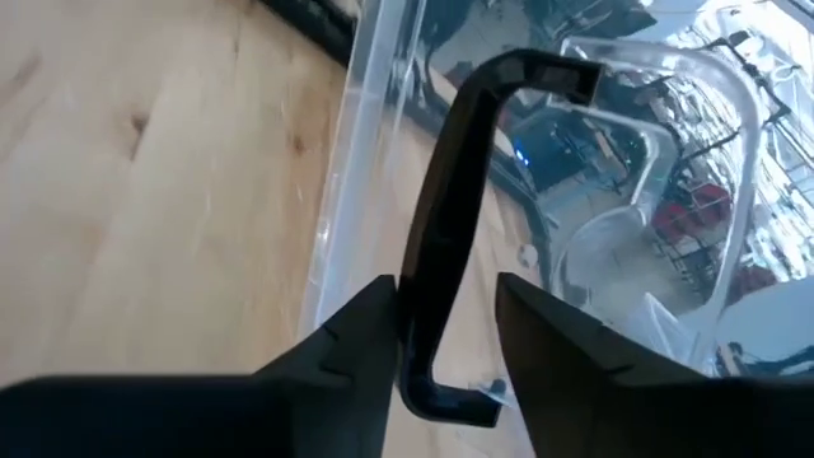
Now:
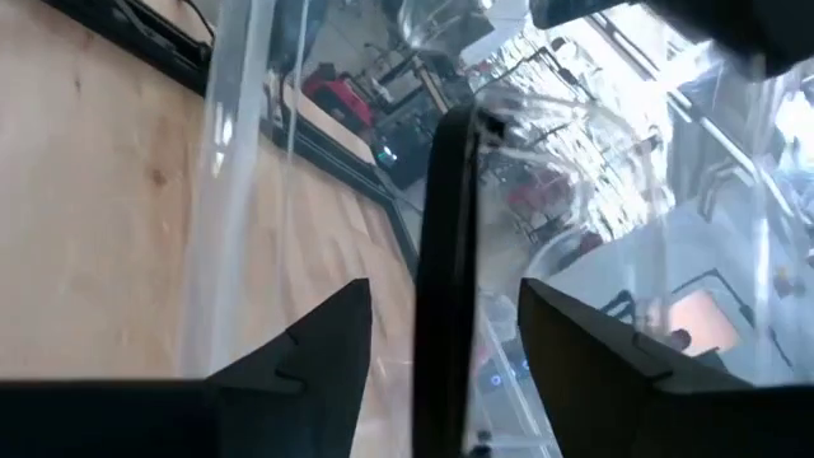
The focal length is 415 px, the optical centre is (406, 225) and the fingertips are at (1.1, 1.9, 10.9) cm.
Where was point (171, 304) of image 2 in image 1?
[296, 283]
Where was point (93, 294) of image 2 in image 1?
[216, 256]
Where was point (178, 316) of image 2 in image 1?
[299, 294]
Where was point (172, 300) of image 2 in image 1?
[297, 279]
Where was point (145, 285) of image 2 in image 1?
[273, 253]
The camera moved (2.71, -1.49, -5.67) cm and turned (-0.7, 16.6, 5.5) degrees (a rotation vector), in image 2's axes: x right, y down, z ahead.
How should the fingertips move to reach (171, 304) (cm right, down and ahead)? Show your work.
Same point in image 1: (296, 283)
Lens distortion: small, but the shift is too small to rely on once the turn is undone
Depth: about 29.7 cm
Right of the camera: about -17.0 cm
Down from the camera: about 5.7 cm
From the fingertips = (right, down, depth) - fingertips = (-17.0, 5.7, 29.7) - (1.1, 1.9, 10.9) = (-18.1, 3.8, 18.8) cm
Would the fingertips close on that exact spot? no
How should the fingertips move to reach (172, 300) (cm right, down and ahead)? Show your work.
Same point in image 1: (297, 279)
Lens distortion: small, but the shift is too small to rely on once the turn is undone
Depth: about 29.9 cm
Right of the camera: about -17.0 cm
Down from the camera: about 5.5 cm
From the fingertips = (right, down, depth) - fingertips = (-17.0, 5.5, 29.9) - (1.1, 1.9, 10.9) = (-18.1, 3.6, 19.0) cm
Would the fingertips close on that exact spot? no
